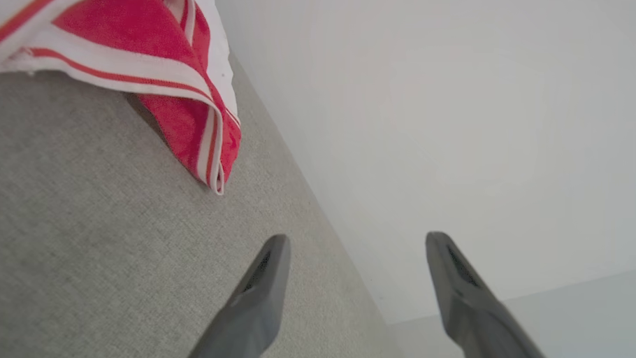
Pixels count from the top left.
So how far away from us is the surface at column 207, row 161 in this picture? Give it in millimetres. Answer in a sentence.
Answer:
Seen from the camera, the surface at column 207, row 161 lies at a depth of 235 mm.
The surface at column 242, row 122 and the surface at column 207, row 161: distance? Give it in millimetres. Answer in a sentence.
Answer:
From the surface at column 242, row 122 to the surface at column 207, row 161 it is 110 mm.
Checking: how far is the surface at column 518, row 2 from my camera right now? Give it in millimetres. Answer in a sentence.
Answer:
The distance between the lens and the surface at column 518, row 2 is 431 mm.
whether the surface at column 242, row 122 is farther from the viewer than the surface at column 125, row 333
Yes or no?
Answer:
Yes.
